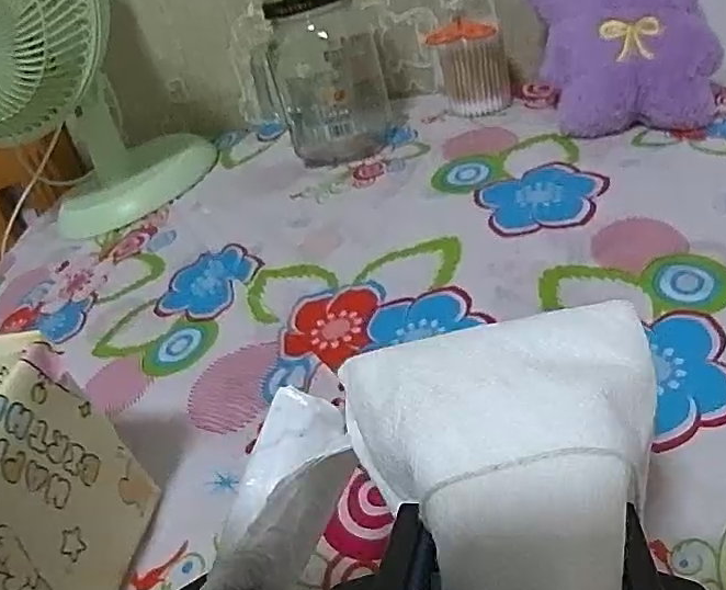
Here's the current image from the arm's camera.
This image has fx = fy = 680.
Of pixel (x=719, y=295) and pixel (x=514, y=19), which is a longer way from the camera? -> pixel (x=514, y=19)
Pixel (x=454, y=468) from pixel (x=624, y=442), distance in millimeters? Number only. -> 29
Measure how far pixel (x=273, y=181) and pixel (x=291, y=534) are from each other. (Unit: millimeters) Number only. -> 430
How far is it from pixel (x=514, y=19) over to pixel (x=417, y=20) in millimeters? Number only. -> 91
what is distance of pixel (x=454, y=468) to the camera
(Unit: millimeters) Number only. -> 104
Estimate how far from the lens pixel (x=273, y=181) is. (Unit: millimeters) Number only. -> 553
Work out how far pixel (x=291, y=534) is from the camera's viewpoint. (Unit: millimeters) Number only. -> 154
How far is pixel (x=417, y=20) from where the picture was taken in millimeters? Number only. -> 601
